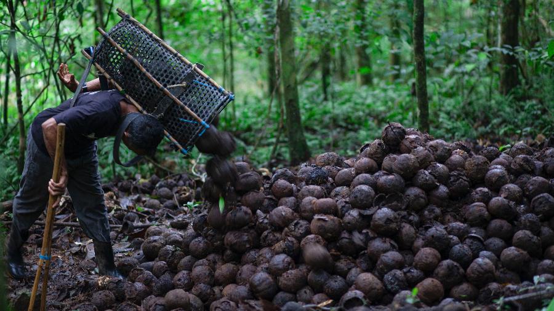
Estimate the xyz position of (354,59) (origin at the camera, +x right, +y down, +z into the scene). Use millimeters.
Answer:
(2463, -3072, 15266)

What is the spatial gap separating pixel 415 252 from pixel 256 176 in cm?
144

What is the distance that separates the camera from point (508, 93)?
8289 mm

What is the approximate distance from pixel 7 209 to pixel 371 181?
4.37 m

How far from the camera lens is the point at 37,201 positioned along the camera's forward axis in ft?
13.4

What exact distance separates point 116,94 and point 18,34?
3183 millimetres

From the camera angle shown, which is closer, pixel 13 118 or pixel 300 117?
pixel 300 117

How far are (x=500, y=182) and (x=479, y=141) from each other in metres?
3.21

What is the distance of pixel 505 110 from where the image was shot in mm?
7492

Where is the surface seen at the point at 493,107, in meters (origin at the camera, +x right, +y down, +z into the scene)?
(3.57, -0.80, 7.89)

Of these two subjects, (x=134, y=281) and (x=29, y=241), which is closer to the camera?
(x=134, y=281)

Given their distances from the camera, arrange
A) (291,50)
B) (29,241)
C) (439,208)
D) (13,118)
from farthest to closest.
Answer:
(13,118)
(291,50)
(29,241)
(439,208)

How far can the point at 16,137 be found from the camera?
7.48 m

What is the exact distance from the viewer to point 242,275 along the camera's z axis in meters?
3.82

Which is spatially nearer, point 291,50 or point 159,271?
point 159,271

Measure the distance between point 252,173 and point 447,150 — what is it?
67.5 inches

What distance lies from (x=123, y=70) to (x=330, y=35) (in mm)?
5519

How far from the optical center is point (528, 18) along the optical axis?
8.34 m

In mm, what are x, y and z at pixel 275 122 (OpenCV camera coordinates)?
(-31, -686, 9789)

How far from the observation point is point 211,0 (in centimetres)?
947

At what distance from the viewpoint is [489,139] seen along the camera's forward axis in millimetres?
7203

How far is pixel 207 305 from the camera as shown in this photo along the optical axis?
3.79 metres

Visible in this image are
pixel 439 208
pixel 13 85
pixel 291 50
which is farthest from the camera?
pixel 13 85
